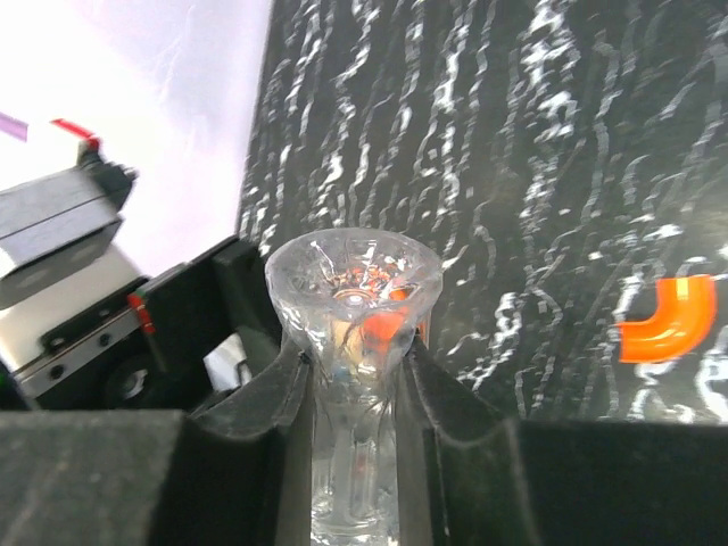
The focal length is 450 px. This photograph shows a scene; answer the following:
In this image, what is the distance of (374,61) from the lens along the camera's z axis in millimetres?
570

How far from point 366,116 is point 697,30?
1.145 feet

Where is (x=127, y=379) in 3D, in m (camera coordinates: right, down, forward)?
(-0.106, 0.046, 0.198)

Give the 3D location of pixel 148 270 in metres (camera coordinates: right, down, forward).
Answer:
(-0.374, -0.013, 0.767)

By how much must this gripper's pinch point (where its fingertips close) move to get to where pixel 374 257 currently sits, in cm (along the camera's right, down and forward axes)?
(0.5, -2.7, 1.3)

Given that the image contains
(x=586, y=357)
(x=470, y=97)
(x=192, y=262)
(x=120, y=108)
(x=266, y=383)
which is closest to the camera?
(x=266, y=383)

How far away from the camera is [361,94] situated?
585 mm

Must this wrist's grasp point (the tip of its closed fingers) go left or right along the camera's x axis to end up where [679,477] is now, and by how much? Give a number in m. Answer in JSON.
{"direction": "right", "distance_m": 0.026}

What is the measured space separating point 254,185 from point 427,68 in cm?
37.0

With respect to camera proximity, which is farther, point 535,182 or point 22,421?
point 535,182

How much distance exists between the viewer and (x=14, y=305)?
6.25 inches

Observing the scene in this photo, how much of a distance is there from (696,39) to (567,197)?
0.475ft

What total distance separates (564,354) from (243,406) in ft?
1.236

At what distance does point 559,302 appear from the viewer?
0.404 m

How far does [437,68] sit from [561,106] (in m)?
0.159

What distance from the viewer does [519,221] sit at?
432 mm

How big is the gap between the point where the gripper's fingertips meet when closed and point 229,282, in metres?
0.091

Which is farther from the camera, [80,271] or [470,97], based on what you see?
[470,97]

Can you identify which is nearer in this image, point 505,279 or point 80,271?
point 80,271

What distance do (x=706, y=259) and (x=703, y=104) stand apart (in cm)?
11.7

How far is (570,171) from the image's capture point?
399 millimetres

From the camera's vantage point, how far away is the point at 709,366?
327 millimetres

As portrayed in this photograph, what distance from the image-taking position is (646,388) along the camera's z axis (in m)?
0.355

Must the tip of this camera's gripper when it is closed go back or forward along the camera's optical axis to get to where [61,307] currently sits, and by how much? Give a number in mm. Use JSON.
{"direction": "forward", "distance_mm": 21}

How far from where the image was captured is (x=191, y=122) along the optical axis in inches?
29.42

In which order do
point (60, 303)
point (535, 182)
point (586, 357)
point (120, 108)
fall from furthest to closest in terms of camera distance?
point (120, 108) → point (535, 182) → point (586, 357) → point (60, 303)

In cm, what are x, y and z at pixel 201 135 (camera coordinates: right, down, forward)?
(-28.0, -24.4, 76.5)
